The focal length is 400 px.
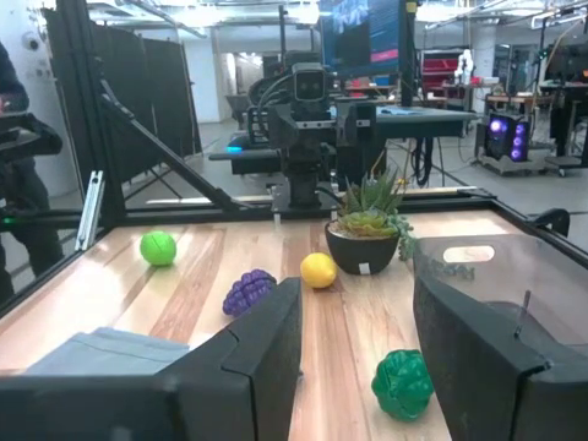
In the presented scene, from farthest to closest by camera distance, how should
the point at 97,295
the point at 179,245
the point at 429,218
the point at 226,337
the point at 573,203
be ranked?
the point at 573,203, the point at 429,218, the point at 179,245, the point at 97,295, the point at 226,337

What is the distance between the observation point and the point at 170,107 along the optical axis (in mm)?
4591

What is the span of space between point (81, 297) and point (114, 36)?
4222 millimetres

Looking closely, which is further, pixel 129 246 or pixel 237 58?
pixel 237 58

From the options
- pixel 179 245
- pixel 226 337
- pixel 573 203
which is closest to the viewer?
pixel 226 337

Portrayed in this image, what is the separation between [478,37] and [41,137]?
5241mm

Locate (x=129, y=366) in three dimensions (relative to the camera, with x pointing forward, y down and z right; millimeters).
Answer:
(369, 133, -148)

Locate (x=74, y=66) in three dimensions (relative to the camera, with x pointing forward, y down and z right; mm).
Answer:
(682, -254, -362)

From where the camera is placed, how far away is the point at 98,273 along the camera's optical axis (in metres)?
0.58

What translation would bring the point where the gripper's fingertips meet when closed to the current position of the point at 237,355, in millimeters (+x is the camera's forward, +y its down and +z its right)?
(-44, 2, -27)

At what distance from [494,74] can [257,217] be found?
4.91 metres

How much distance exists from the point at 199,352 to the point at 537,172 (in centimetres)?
520.3

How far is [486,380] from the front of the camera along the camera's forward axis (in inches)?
2.58

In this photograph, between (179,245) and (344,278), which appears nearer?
(344,278)

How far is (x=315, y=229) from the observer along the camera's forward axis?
27.69 inches

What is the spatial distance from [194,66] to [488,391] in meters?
4.88

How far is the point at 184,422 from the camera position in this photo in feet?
0.12

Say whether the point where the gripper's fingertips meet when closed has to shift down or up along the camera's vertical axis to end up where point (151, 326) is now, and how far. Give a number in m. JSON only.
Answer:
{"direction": "down", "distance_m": 0.096}

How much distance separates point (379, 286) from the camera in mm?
497

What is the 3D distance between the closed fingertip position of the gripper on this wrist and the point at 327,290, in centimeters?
39.4

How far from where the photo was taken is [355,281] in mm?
511

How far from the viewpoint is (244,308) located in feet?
1.42

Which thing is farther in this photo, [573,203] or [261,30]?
[261,30]

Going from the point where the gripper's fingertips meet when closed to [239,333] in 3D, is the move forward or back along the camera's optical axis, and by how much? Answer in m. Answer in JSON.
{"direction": "back", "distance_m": 0.036}

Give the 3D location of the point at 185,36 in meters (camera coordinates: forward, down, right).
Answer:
(4.418, -2.006, -1.172)

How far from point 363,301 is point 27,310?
0.40m

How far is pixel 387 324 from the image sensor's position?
417 millimetres
